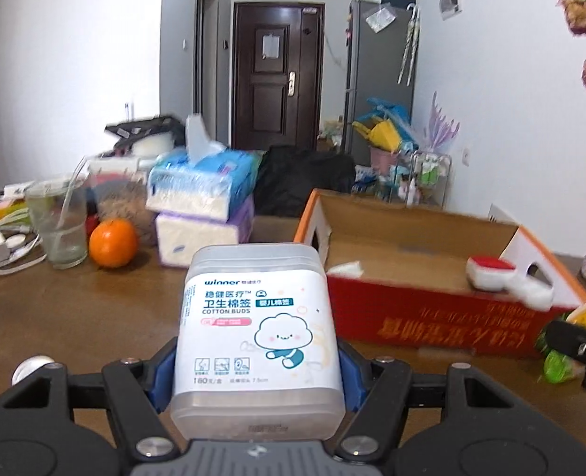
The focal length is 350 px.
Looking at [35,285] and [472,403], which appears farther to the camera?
[35,285]

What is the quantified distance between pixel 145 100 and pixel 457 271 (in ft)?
8.317

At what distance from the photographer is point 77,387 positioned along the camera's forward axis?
79 mm

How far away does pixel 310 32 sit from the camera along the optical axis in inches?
154.67

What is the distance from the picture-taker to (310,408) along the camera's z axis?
0.102m

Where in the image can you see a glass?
(56, 227)

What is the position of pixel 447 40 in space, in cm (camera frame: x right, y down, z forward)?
(101.1, -126.0, 183.0)

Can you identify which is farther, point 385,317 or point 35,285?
point 35,285

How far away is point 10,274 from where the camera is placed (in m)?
0.350

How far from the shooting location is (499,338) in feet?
0.930

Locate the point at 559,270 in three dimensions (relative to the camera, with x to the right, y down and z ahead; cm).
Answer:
(32.5, 3.2, 33.5)

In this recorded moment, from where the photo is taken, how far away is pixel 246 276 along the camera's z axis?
0.456 ft

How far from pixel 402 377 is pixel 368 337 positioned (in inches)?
8.82

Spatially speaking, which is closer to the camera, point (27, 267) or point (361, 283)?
point (361, 283)

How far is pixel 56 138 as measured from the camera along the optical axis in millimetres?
2445

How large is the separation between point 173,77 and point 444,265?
9.028ft

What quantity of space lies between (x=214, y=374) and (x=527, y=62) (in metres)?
1.530

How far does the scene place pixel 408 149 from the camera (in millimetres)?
2099
